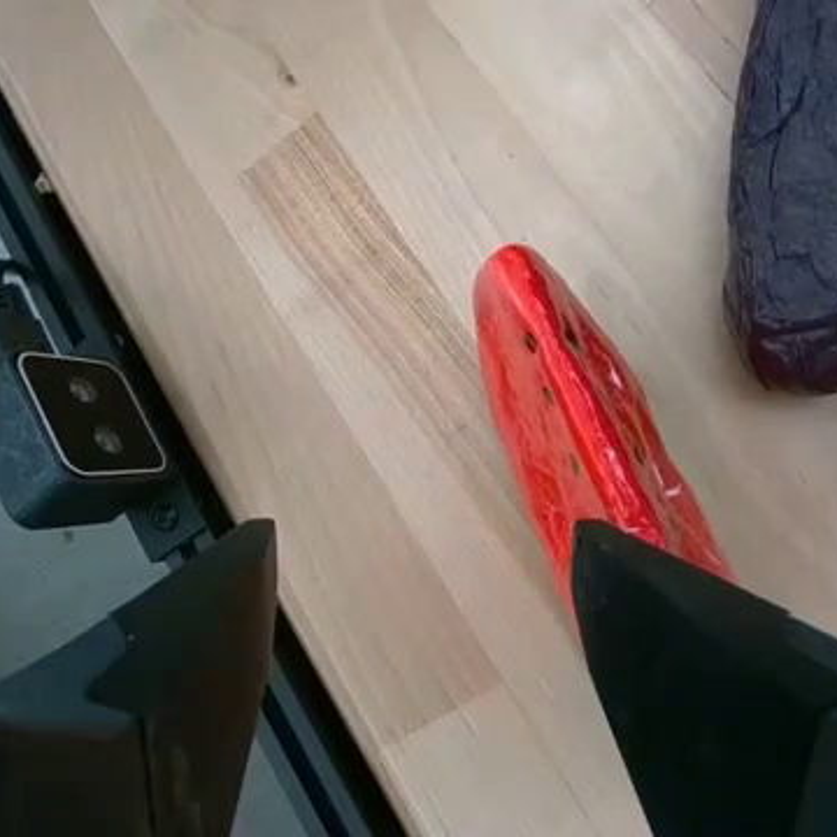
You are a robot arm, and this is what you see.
How far must the arm move sideways so the gripper is aligned with the red pepper at x=596, y=473?

right by 3.6 centimeters

Determine if the eggplant at x=810, y=187 is positioned left of the end effector. (yes/no)

no

Where does the eggplant at x=810, y=187 lie vertically with respect to the gripper's line of approach, according to the wrist camera?

up by 4.5 centimeters

